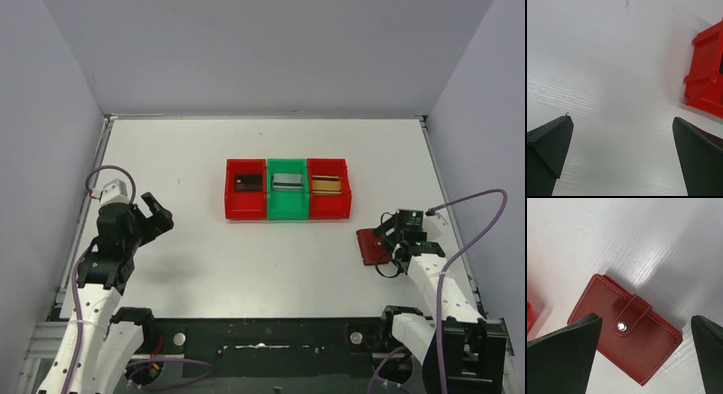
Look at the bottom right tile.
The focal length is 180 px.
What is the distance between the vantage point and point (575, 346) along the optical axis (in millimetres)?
102

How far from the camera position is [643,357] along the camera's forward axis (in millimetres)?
174

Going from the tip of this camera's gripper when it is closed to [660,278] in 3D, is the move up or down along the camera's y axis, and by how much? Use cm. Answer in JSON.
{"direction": "up", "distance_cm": 3.4}

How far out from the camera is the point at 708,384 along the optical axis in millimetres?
102

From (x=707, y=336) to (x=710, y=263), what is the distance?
7.5cm

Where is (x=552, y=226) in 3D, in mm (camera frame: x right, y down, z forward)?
(-78, -76, 203)

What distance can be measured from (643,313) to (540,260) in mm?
141

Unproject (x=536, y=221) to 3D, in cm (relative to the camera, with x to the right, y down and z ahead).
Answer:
(-9.7, -8.4, 20.9)

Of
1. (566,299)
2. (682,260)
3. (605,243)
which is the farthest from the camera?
(566,299)

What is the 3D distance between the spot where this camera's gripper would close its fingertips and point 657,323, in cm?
2.0

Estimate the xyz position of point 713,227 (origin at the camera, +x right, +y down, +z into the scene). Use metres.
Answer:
(0.076, -0.059, 0.141)

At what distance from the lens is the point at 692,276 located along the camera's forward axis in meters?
0.16

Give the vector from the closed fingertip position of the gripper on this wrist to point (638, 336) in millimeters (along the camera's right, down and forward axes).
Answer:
(-4, 22, 23)

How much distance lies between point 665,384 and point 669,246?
0.15 meters

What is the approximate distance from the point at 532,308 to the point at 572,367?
170 mm

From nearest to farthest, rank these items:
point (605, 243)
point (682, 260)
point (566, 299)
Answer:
point (682, 260) < point (605, 243) < point (566, 299)

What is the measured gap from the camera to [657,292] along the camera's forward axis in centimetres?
17.4

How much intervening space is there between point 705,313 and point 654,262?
0.07 m

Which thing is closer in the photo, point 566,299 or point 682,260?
point 682,260

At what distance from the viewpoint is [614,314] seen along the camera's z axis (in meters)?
0.18

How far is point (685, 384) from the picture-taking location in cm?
18.5

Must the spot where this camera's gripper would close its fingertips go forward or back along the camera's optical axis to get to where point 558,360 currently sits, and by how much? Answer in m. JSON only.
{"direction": "back", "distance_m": 0.064}

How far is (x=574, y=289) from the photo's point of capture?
21.1 cm

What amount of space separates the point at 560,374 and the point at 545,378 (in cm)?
1.3

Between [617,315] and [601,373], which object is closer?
[617,315]

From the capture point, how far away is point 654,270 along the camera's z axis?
170mm

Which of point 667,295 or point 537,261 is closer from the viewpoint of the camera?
point 667,295
